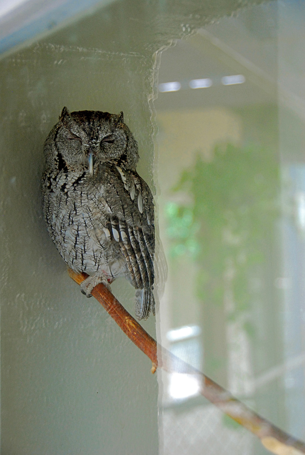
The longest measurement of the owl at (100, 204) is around 20 centimetres.
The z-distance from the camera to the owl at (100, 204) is 50 centimetres.
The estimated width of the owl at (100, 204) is 10 centimetres.
